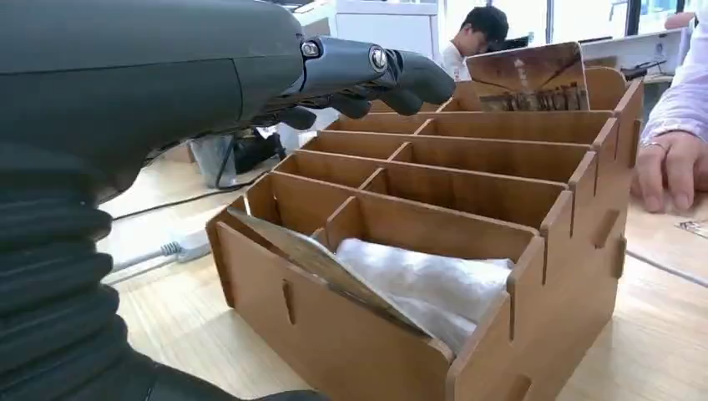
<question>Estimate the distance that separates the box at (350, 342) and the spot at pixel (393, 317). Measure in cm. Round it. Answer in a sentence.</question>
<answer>The distance from the box at (350, 342) to the spot at pixel (393, 317) is 3 centimetres.</answer>
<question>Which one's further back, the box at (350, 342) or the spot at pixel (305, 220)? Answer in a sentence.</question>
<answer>Comparing the box at (350, 342) with the spot at pixel (305, 220), the object at greater depth is the spot at pixel (305, 220).</answer>
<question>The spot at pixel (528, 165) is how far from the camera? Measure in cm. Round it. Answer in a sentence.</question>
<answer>Seen from the camera, the spot at pixel (528, 165) lies at a depth of 17 centimetres.</answer>
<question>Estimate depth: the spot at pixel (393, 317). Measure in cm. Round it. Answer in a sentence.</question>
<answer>The camera is separated from the spot at pixel (393, 317) by 12 centimetres.</answer>
